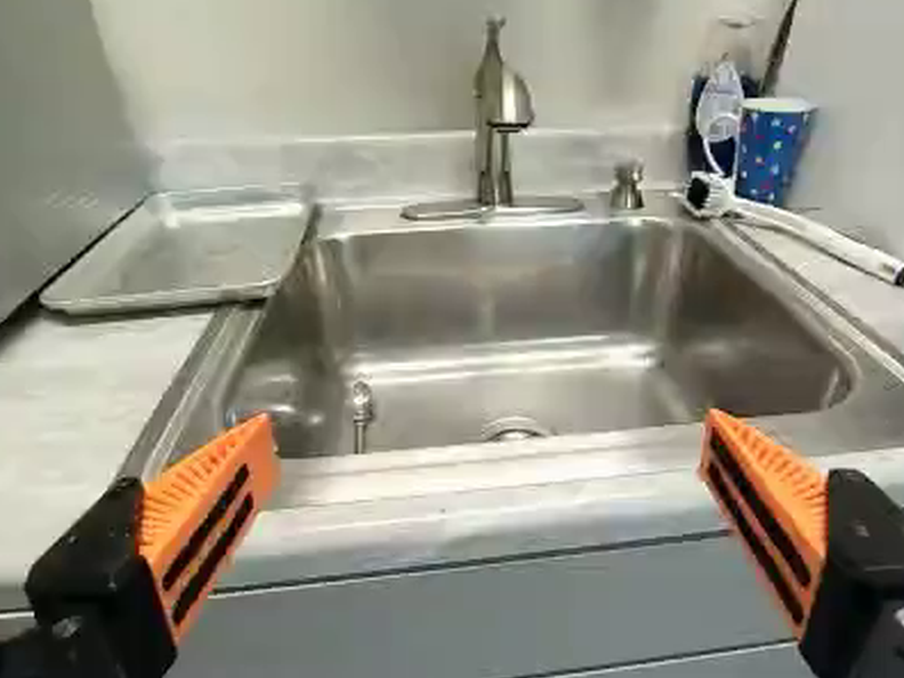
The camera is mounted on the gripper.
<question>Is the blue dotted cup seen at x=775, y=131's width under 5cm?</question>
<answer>No</answer>
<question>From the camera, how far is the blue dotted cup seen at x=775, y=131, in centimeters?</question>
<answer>69.4cm</answer>
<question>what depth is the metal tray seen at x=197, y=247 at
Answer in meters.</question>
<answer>0.696m</answer>
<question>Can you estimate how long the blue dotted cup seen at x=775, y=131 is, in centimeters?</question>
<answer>12.8cm</answer>
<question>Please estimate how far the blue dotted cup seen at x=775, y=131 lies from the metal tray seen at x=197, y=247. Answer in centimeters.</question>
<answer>75.3cm</answer>
